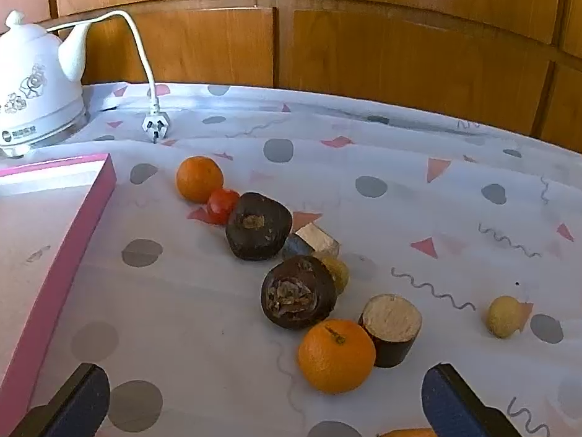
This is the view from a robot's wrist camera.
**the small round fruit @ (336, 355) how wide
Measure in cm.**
3.7

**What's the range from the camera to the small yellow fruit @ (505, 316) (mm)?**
212

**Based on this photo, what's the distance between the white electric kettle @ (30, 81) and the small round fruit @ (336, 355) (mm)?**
467

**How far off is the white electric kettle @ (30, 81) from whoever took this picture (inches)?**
15.0

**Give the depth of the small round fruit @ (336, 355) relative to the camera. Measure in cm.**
17.7

